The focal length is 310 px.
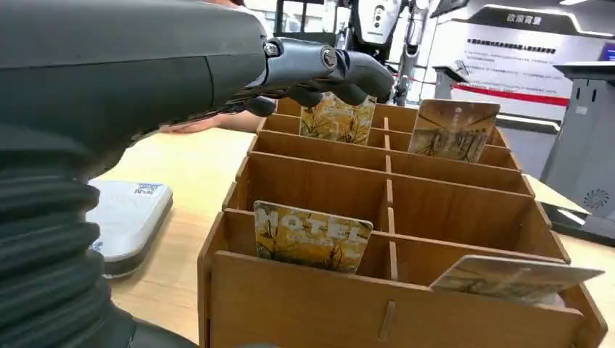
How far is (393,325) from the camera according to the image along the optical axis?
16.0 centimetres

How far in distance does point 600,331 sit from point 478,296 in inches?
2.04

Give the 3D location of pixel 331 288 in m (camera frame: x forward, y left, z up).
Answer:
(0.156, -0.009, -0.057)

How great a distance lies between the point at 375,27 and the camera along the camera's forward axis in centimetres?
176.5

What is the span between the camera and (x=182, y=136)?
0.585m

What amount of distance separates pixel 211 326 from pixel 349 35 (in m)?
1.957

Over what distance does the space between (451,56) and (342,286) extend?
554.4 cm

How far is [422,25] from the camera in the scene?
184.6cm

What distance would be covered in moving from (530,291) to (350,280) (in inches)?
3.29

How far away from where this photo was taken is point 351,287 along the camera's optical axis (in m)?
0.154

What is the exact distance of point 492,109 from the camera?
210 mm

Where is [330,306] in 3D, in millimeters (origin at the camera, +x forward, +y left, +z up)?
(159, -9, -67)

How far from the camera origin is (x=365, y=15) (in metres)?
1.744

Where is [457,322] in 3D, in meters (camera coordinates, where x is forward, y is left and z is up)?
(0.155, -0.073, -0.074)

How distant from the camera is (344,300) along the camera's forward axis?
0.157 metres

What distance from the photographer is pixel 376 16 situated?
174.6 centimetres

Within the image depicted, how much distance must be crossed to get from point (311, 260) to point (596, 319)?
13.5cm

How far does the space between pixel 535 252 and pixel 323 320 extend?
0.140 meters

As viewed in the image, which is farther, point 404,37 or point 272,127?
point 404,37
